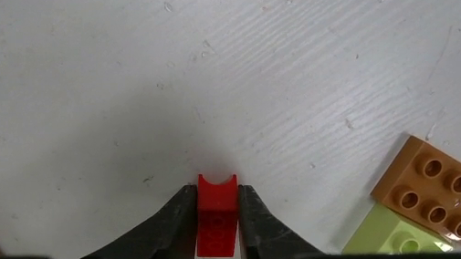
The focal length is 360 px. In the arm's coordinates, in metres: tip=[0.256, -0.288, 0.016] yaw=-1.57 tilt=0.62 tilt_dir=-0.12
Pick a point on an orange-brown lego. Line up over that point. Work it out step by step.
Orange-brown lego: at (431, 189)
Going straight down, the gripper lands at: (215, 192)
Offset right in the picture ≈ 0.092 m
Offset up in the picture ≈ 0.001 m
Picture right, in the arm's axes = (cos(yaw), sin(yaw)) = (cos(-1.57), sin(-1.57)) = (0.001, -1.000)
Picture up, in the arm's axes = (-sin(yaw), cos(yaw)) = (1.000, 0.001)
Move = offset right · picture right + offset up · picture up = 0.092 · (0.001, -1.000) + 0.001 · (1.000, 0.001) = (0.001, -0.092) m
Target = tip + move = (0.256, -0.288) + (0.001, -0.092) = (0.257, -0.380) m
Distance to move = √(0.001² + (-0.092)²) = 0.092 m
Lined up before moving (within 0.02 m)? 0.092 ≥ 0.02, so no
